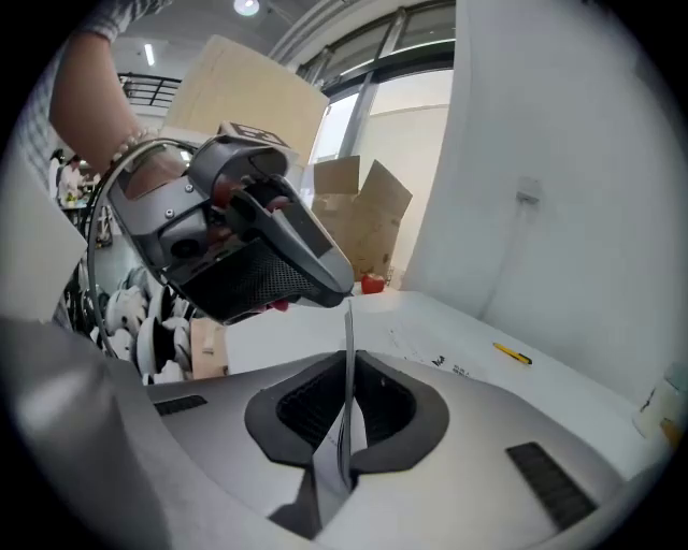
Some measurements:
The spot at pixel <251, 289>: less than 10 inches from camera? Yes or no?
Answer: Yes
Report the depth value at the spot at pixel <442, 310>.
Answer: 18.1 inches
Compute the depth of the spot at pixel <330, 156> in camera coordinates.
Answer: 56.4 inches
